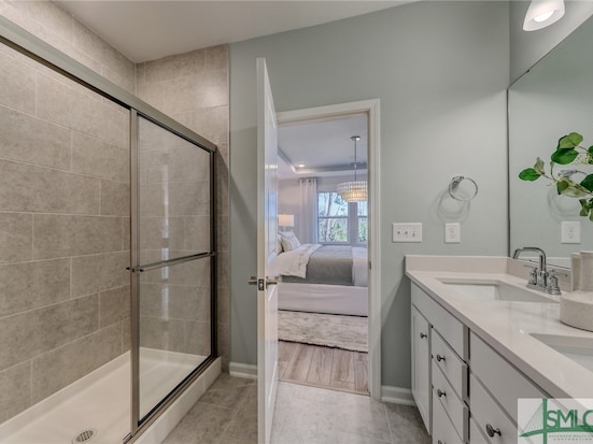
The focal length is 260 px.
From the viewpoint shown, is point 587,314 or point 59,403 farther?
point 59,403

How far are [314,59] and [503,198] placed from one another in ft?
5.23

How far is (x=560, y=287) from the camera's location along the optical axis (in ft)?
4.34

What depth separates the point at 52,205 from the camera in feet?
5.24

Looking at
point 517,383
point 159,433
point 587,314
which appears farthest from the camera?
point 159,433

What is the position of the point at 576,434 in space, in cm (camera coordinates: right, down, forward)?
(57, 44, 56)

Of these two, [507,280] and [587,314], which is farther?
[507,280]

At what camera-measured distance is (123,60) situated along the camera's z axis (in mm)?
2145

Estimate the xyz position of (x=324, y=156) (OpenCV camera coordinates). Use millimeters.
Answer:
(565, -1387, 5517)

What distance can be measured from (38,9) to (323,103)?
6.26 ft

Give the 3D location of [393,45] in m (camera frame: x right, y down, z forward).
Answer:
(0.66, -1.22, 1.83)

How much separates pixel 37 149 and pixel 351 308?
328 cm

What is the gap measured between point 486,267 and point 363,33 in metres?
1.79

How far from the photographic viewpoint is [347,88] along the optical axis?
6.19 ft

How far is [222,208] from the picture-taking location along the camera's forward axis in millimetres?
2101

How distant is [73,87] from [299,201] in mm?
5577

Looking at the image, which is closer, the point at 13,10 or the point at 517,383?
the point at 517,383

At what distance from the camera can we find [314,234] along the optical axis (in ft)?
22.8

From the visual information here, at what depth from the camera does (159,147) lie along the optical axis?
1586 millimetres

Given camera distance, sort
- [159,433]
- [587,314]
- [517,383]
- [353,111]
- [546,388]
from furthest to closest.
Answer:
1. [353,111]
2. [159,433]
3. [587,314]
4. [517,383]
5. [546,388]

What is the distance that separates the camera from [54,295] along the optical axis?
1595 mm

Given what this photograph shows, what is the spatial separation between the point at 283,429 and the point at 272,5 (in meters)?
2.70

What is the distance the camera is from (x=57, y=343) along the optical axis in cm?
161
